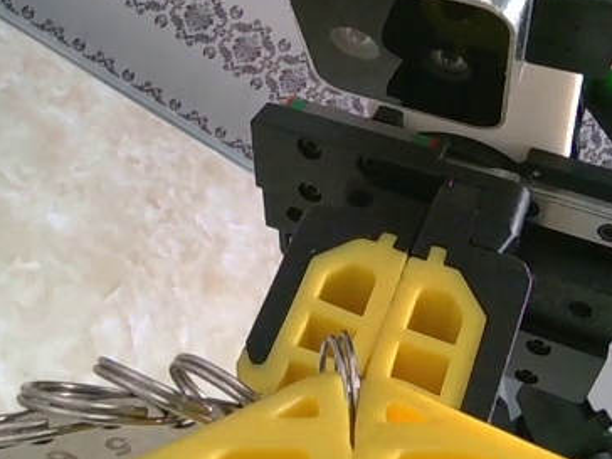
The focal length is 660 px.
Depth of the spot at [548, 458] from the viewer, in m?
Answer:
around 0.070 m
Depth of the spot at [226, 448] from the viewer, in m?
Answer:
around 0.075 m
Depth of the spot at [424, 429] from the viewer, in m?
Answer:
around 0.077 m
